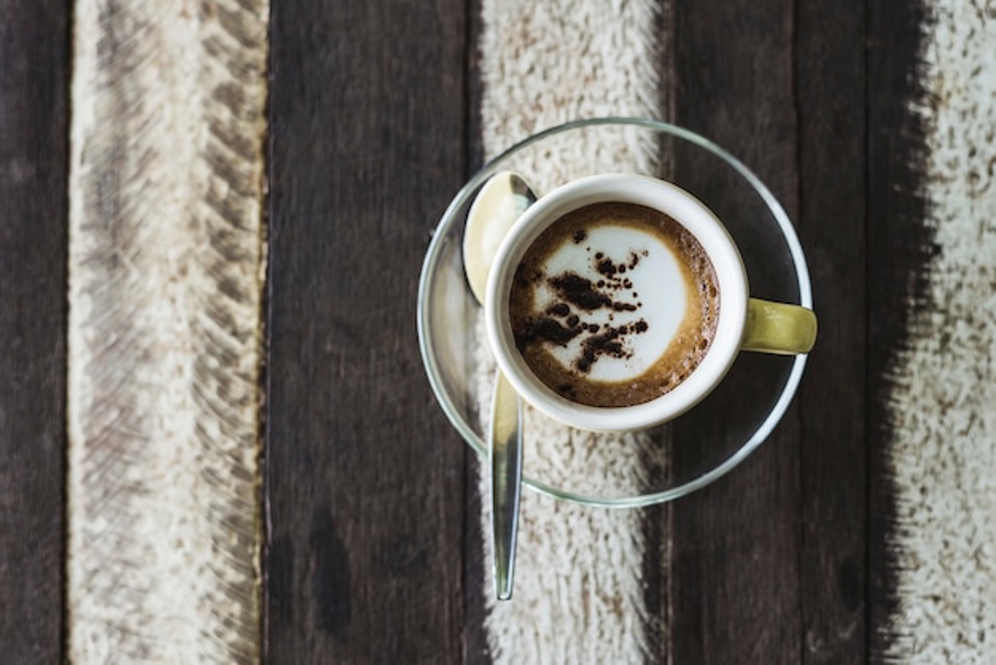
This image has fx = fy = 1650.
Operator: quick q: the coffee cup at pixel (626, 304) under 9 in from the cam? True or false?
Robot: False.
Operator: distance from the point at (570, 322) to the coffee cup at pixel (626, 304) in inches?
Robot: 0.7 in.
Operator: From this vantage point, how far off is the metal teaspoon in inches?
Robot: 22.0 in.
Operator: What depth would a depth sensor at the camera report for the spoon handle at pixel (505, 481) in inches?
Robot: 22.3 in.
